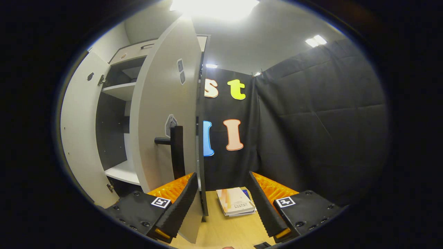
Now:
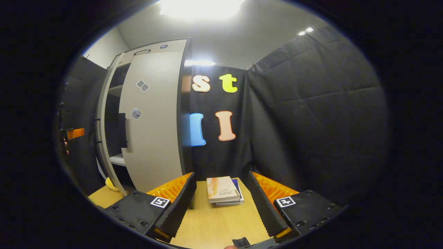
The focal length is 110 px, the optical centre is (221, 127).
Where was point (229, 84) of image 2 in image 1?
[237, 91]
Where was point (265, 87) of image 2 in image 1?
[276, 96]
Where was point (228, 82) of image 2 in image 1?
[236, 88]
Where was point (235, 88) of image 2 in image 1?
[243, 95]
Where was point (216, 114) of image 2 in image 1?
[224, 122]
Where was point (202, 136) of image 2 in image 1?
[210, 146]
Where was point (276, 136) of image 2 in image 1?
[286, 146]
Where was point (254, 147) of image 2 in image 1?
[261, 156]
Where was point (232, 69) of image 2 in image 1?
[240, 75]
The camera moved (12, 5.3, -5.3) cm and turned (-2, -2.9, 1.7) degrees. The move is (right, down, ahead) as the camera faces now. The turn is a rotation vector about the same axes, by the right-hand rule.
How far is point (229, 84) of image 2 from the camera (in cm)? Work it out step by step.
Match in image 1: (237, 91)
Lens distortion: too large to triangulate
Depth ≈ 109.7 cm
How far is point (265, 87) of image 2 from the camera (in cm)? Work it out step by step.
Match in image 1: (276, 96)
Lens distortion: too large to triangulate
Depth ≈ 88.2 cm
